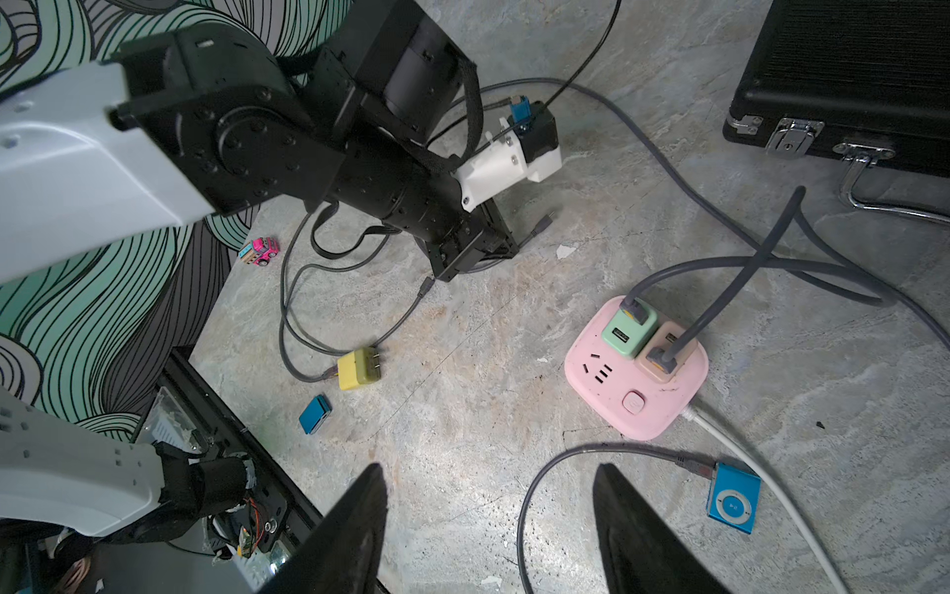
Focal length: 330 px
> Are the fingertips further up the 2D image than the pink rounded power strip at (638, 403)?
no
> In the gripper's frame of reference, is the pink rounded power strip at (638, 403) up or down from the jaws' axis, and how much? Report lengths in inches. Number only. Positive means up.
-4.4
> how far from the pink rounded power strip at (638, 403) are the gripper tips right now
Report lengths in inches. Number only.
8.8
